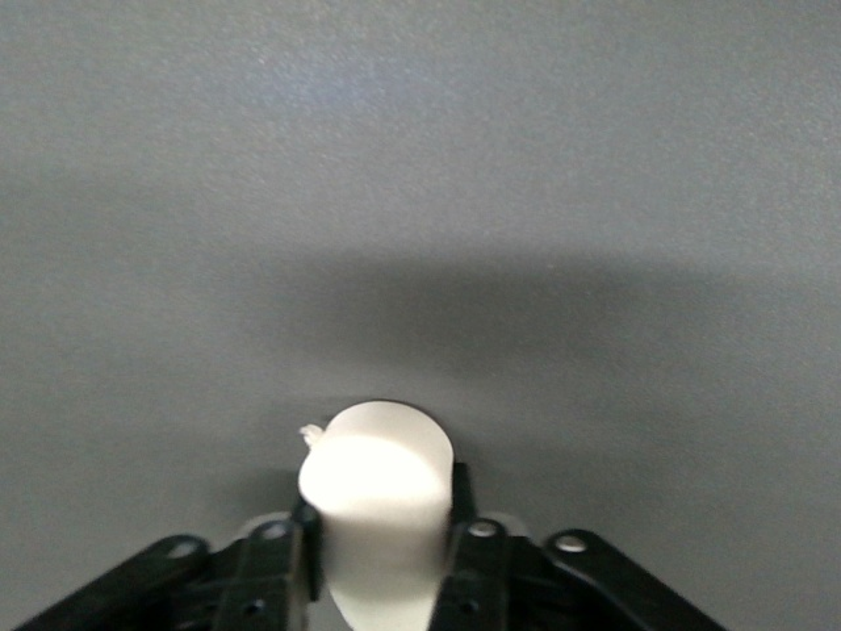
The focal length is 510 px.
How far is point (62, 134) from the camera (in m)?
0.136
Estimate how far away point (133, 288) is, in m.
0.146
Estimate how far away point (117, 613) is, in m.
0.092
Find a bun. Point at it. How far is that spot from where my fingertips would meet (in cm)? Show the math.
Where the fingertips would meet: pixel (392, 513), depth ≈ 16.4 cm
Bun: pixel (377, 488), depth ≈ 12.5 cm
Ahead = object depth − fingertip depth = 12.5 − 16.4 = -3.9 cm
Right of the fingertips ≈ -0.1 cm
Down from the fingertips ≈ -2.1 cm
Straight-line distance = √(ahead² + right² + down²) = √((-3.9)² + (-0.1)² + (-2.1)²) = 4.4 cm
